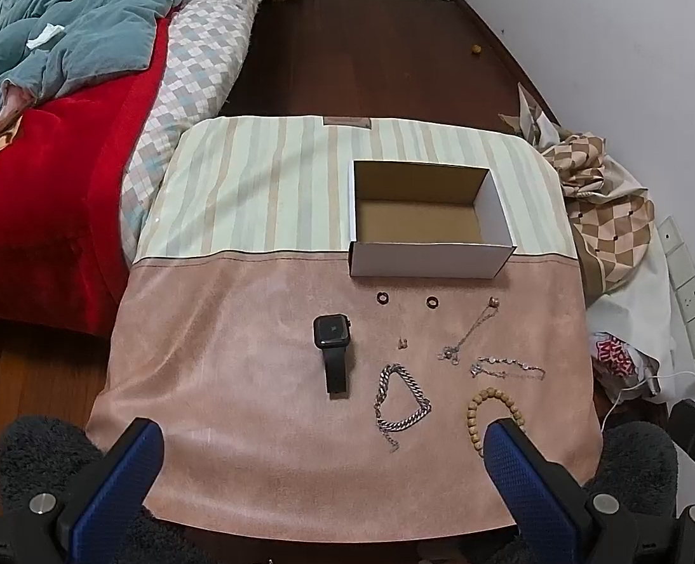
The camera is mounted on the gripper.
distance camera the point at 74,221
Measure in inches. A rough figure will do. Its depth is about 18 in.
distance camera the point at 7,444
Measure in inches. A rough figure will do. Its depth is about 11 in.
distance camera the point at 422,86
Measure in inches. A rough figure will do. Its depth is about 56 in.
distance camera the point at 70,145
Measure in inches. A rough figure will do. Its depth is about 19 in.
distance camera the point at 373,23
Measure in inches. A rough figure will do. Its depth is about 67 in.
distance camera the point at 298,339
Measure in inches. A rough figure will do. Its depth is about 16 in.
